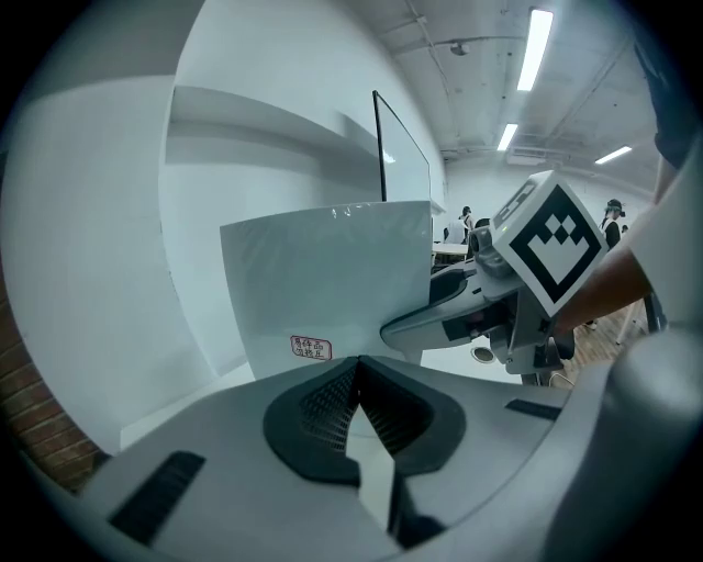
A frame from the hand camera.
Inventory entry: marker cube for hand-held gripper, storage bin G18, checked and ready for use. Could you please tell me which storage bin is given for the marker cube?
Bin G18
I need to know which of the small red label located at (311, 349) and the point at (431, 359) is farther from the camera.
the point at (431, 359)
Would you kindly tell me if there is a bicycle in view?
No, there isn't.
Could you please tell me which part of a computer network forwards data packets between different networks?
A router
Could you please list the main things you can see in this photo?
There are grippers, a cube with a black-and-white marker, a pale sheet with a red-bordered label, white walls, ceiling lights and people in the background.
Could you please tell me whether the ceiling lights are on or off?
The ceiling lights are on.
